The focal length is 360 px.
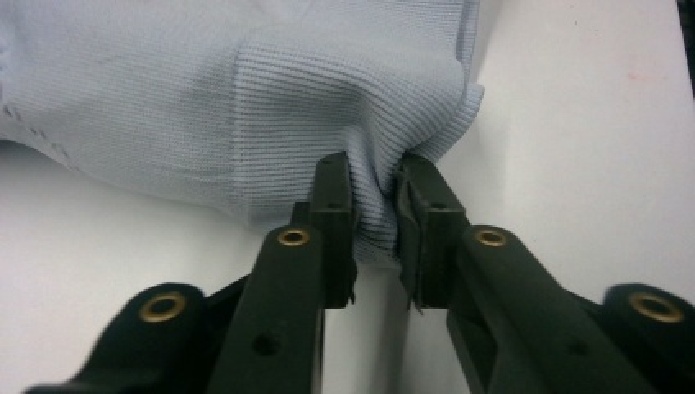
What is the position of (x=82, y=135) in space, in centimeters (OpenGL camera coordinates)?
(-7.3, 1.7, -9.8)

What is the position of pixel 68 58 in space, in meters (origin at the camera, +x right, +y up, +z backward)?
(-0.075, 0.037, -0.095)

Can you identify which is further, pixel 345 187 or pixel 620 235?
pixel 620 235

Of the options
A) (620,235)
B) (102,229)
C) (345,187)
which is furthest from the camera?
(102,229)

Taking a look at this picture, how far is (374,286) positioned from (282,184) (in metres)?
0.04

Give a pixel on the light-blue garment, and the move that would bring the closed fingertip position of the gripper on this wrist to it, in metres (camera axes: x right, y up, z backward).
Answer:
(246,99), offset (-0.035, 0.026, 0.023)

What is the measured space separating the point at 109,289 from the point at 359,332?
8.4 centimetres

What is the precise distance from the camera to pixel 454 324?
78mm

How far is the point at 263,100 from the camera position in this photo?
88mm

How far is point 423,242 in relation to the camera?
0.08 metres

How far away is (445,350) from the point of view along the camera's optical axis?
0.321 ft

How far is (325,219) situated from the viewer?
75 mm

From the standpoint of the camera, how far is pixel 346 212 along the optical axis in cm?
7.5

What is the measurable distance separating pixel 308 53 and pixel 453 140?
45mm

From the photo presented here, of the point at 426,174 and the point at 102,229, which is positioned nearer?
the point at 426,174

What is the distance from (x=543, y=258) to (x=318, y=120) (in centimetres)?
7.7

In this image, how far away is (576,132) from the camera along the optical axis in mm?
122

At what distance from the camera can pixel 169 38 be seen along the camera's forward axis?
9.1 cm
